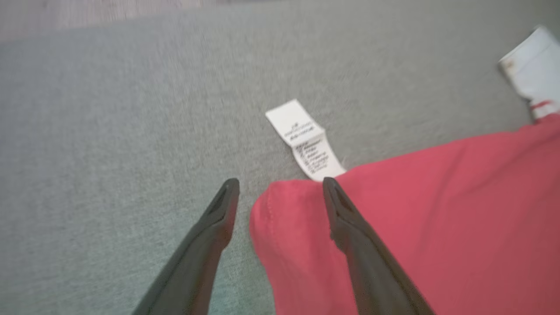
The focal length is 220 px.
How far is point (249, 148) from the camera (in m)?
0.14
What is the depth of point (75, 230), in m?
0.12
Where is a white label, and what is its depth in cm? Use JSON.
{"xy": [306, 140], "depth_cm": 14.9}
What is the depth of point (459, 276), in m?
0.12
